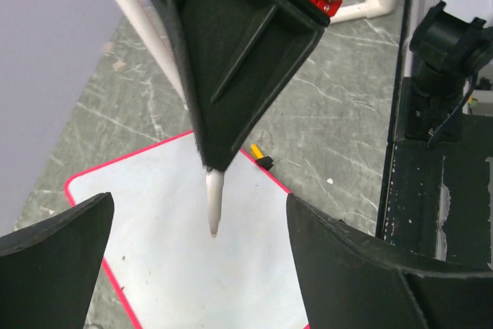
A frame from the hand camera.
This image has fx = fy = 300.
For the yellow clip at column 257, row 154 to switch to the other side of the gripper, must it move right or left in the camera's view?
Left.
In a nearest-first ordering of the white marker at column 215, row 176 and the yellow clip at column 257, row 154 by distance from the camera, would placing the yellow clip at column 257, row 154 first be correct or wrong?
Wrong.
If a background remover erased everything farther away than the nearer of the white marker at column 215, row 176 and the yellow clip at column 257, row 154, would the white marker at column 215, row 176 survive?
Yes.
